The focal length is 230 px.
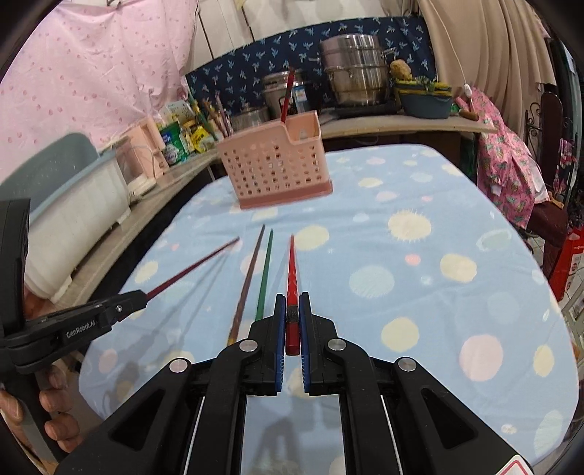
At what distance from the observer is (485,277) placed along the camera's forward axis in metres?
0.18

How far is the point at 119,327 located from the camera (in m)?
0.27

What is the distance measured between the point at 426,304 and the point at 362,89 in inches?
33.84

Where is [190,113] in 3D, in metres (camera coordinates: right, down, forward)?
(-0.635, -0.817, 1.119)

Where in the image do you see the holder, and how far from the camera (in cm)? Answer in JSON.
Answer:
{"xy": [277, 168], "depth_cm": 37.8}

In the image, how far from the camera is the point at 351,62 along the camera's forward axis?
24.96 inches

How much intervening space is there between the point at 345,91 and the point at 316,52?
437mm

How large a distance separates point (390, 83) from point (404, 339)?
100.6cm

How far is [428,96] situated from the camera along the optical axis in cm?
56.2

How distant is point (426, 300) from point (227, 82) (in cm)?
143.5

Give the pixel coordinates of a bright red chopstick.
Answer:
[292,267]

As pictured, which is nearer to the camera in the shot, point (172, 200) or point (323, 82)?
point (172, 200)

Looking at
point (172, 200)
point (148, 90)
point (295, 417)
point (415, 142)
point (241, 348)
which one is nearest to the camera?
point (241, 348)

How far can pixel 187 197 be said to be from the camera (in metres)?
0.66

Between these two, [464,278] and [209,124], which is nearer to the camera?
[464,278]

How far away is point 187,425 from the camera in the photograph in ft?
0.14

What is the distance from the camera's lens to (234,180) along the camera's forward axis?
16.12 inches

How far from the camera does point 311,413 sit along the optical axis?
0.14 meters

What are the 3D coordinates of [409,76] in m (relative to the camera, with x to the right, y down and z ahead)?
(0.530, -0.773, 0.718)
